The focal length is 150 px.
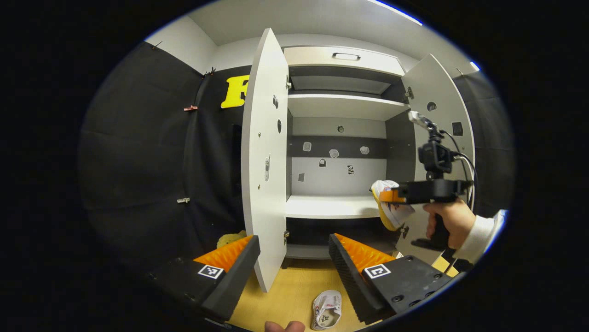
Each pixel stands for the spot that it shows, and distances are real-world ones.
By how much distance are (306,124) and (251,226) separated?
0.619 metres

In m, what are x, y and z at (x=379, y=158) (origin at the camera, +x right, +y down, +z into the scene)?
(0.441, -0.055, 0.675)

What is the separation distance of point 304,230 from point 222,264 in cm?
63.1

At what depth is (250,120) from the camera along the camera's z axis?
0.731ft

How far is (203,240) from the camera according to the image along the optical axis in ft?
2.863

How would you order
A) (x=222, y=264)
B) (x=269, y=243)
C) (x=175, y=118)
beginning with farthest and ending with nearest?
(x=175, y=118) > (x=269, y=243) > (x=222, y=264)

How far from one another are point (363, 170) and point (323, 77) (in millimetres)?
546

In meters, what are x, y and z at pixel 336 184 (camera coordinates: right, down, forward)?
(0.210, 0.095, 0.718)

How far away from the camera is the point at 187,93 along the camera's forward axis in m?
0.736

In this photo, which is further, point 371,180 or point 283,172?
point 371,180

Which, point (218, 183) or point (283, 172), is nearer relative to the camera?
point (283, 172)

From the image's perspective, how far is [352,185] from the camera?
2.319 feet

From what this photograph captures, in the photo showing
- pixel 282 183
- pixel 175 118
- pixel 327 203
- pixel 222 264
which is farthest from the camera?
pixel 175 118

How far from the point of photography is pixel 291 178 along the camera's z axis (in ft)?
2.429

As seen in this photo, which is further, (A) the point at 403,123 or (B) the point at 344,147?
(B) the point at 344,147

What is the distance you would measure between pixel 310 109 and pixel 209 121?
2.364ft

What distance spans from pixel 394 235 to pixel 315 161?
55.2 centimetres

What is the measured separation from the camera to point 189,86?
73.6 centimetres

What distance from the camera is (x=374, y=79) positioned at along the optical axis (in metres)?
0.470

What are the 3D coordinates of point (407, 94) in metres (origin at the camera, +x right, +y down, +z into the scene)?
(0.440, -0.322, 0.377)

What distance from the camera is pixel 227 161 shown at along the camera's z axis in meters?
0.882

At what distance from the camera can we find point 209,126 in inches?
33.85

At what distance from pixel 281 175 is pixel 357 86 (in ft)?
2.021
